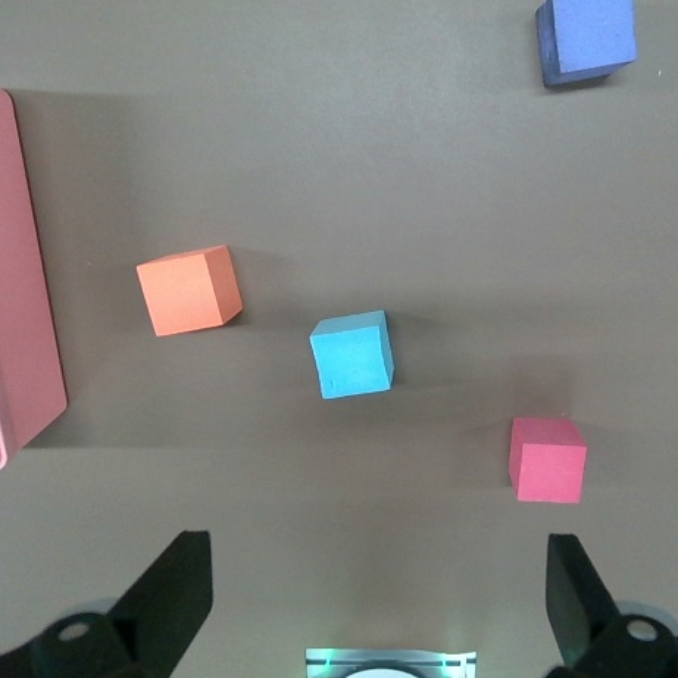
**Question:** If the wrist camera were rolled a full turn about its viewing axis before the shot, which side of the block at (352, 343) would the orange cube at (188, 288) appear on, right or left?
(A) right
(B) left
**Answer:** B

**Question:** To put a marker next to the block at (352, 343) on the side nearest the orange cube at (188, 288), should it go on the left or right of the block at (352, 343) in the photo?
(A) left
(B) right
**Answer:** A

